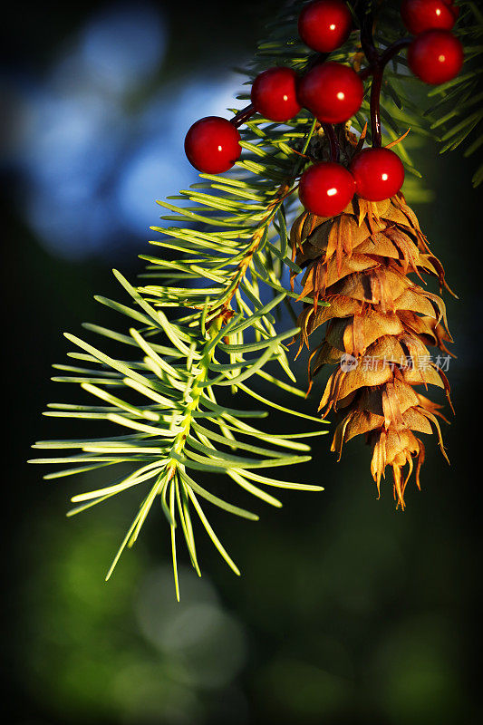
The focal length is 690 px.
1. At what distance from the camera does the hanging pine cone located at 375,328 appear, in inches?
6 inches.
2. Now find how far the red berry located at 332,92 is from the hanging pine cone located at 375,328. I need it in inches.
2 inches.
3. What's the camera's distance to the spot at pixel 369,350, in inches?
6 inches.
4. need distance the spot at pixel 413,321 to the spot at pixel 275,198
I need it in inches.
2 inches.
